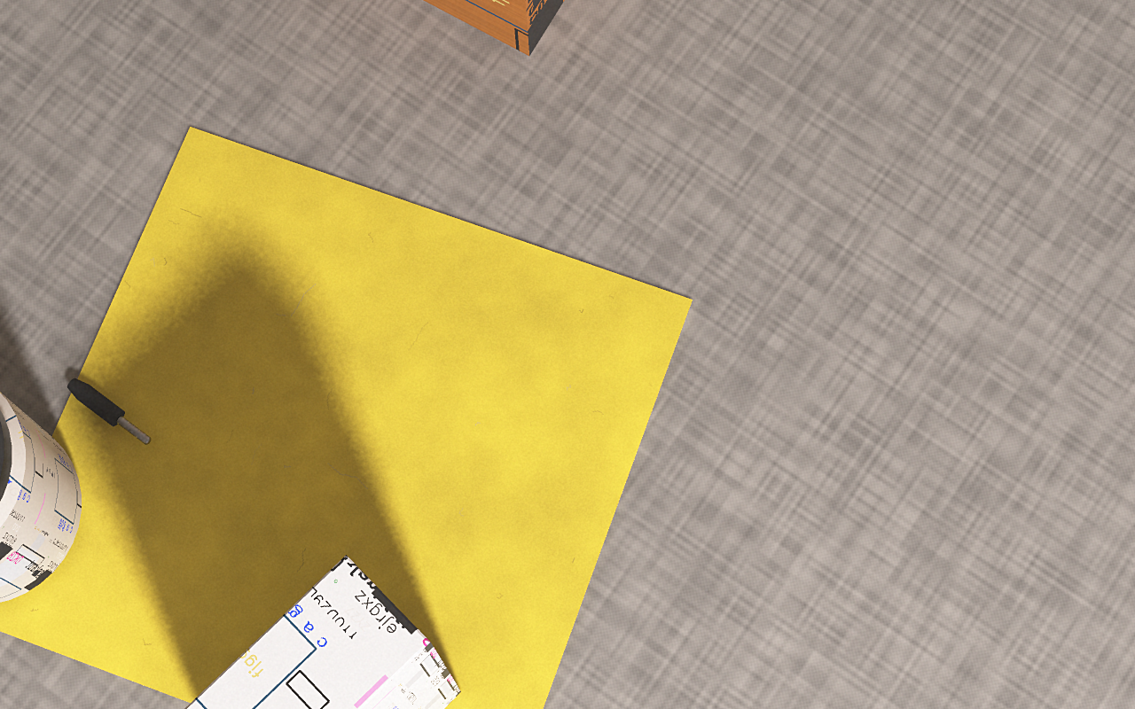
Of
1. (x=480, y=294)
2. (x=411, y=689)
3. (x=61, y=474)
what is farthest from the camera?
(x=480, y=294)

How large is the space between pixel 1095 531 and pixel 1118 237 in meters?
0.139

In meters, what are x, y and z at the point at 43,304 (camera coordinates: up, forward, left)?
(0.023, 0.911, 0.241)

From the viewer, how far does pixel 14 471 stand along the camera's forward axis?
30.97 inches

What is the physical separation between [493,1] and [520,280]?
128 mm

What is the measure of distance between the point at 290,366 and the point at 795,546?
0.242m

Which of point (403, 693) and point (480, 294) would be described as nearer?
point (403, 693)

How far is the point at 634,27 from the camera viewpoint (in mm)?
944

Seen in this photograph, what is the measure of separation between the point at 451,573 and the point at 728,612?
0.403 ft

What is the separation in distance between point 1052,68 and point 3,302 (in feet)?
1.646

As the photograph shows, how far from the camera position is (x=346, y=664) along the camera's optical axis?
693 mm

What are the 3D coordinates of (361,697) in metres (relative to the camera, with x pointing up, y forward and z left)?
(-0.120, 0.690, 0.072)

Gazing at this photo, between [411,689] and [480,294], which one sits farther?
[480,294]

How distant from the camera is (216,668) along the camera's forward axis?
33.99 inches

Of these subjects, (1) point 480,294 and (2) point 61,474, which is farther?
(1) point 480,294

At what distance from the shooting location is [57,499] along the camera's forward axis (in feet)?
2.750

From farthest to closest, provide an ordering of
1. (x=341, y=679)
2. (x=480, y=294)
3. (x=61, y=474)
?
1. (x=480, y=294)
2. (x=61, y=474)
3. (x=341, y=679)

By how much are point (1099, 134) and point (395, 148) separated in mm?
330

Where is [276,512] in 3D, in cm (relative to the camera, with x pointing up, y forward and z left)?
(-7.0, 88.2, 13.0)

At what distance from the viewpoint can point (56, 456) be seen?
0.848 meters

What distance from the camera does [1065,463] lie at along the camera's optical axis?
0.885 metres

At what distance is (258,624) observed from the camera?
868 mm

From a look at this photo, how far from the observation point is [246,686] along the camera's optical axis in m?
0.692
